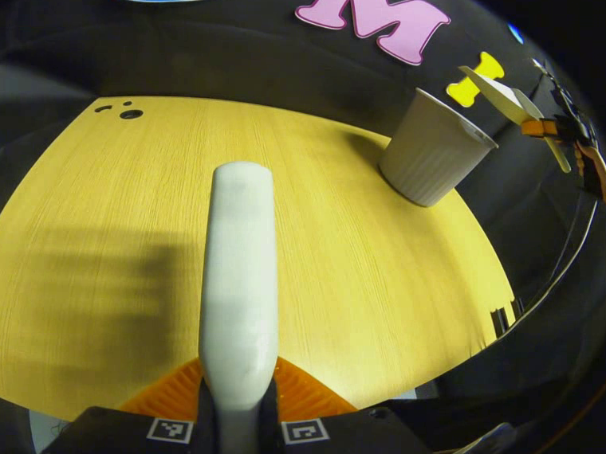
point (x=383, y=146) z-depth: 70 centimetres
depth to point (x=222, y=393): 8 centimetres
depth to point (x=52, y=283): 17 centimetres
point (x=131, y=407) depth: 6 centimetres
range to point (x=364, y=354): 27 centimetres
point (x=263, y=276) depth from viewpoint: 11 centimetres
